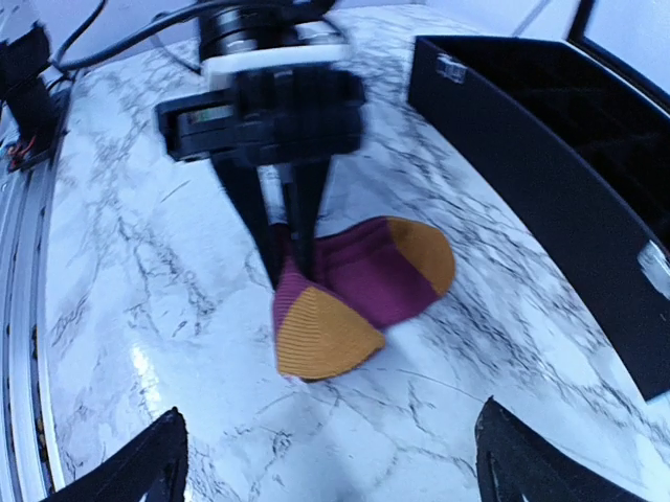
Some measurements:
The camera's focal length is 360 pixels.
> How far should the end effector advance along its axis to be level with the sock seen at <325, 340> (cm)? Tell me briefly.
Something like 6.1 cm.
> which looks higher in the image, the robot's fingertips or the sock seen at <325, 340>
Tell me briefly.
The sock seen at <325, 340> is higher in the image.
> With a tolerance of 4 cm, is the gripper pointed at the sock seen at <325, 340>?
yes
